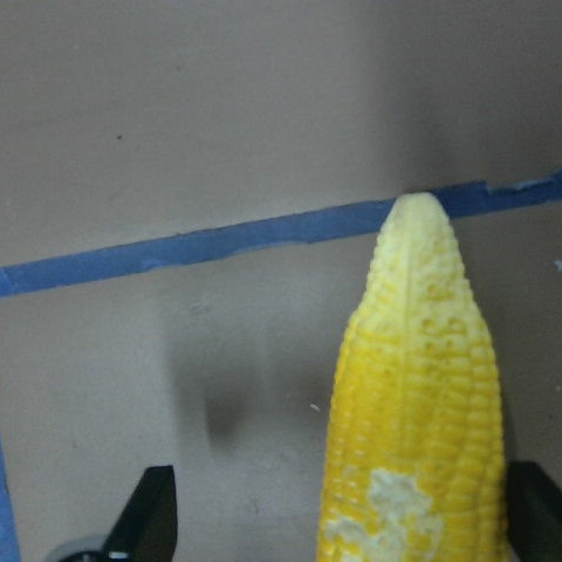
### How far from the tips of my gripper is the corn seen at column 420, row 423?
4.4 centimeters.

